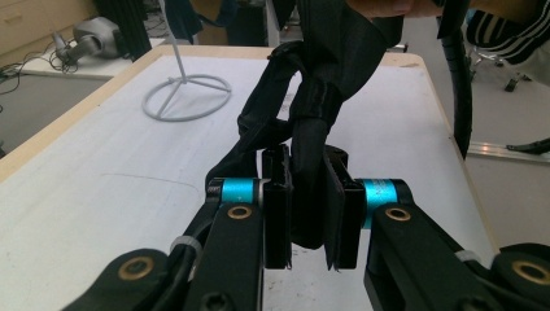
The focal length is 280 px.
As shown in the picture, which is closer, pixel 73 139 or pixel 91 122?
pixel 73 139

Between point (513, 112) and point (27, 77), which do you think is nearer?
point (513, 112)

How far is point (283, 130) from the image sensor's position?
9.5 cm

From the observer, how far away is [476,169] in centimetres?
104.0

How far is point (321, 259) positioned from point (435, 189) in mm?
144

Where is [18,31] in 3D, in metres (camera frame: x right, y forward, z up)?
(-1.943, 2.125, 0.938)

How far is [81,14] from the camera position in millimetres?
2532

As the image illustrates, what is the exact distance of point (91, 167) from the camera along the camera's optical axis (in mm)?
332

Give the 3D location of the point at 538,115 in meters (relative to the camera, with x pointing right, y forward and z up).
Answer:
(1.194, 1.265, 0.178)

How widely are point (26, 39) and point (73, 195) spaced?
271.5 centimetres

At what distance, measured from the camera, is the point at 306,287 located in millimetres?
218

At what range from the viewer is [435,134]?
35.1 centimetres

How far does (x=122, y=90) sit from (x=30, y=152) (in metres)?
0.163

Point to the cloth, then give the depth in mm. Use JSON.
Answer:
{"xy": [310, 117], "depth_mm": 89}

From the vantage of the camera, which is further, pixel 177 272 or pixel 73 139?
pixel 73 139

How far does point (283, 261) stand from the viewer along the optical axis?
8.2 cm

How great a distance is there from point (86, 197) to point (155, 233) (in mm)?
101

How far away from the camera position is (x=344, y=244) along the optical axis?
7.5 centimetres
